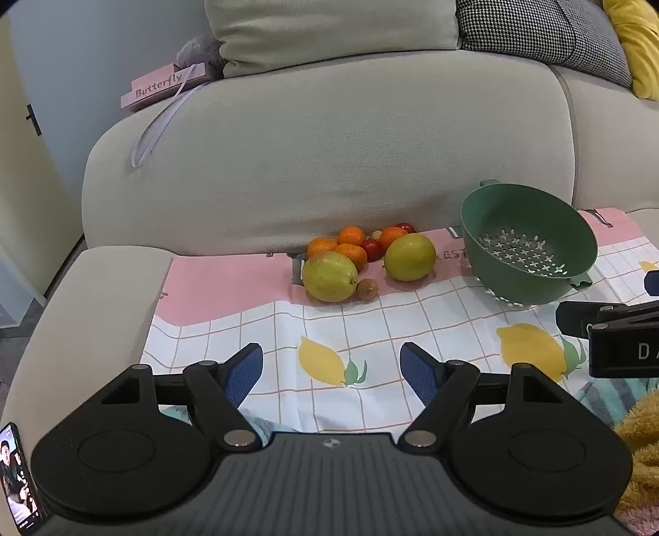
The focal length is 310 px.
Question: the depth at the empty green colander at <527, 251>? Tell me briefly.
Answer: The empty green colander at <527, 251> lies at roughly 39.1 cm from the camera.

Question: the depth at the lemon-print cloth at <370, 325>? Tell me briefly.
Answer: The lemon-print cloth at <370, 325> lies at roughly 34.8 cm from the camera.

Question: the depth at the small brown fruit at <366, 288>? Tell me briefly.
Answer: The small brown fruit at <366, 288> lies at roughly 36.8 cm from the camera.

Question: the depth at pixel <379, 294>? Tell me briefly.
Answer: Pixel <379, 294> lies at roughly 38.1 cm from the camera.

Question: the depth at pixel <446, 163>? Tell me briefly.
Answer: Pixel <446, 163> lies at roughly 42.0 cm from the camera.

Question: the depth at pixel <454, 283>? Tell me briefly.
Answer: Pixel <454, 283> lies at roughly 36.8 cm from the camera.

